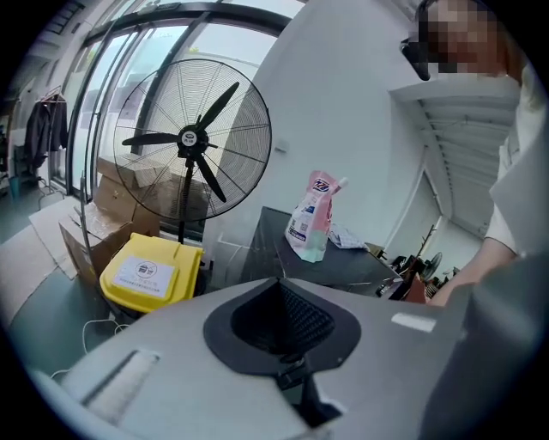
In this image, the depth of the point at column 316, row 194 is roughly 36 centimeters.
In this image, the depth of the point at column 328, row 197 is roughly 31 centimeters.
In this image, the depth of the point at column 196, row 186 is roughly 59 centimeters.
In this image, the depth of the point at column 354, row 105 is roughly 76 centimeters.
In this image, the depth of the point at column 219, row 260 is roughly 93 centimeters.
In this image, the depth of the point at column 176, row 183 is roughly 55 centimeters.
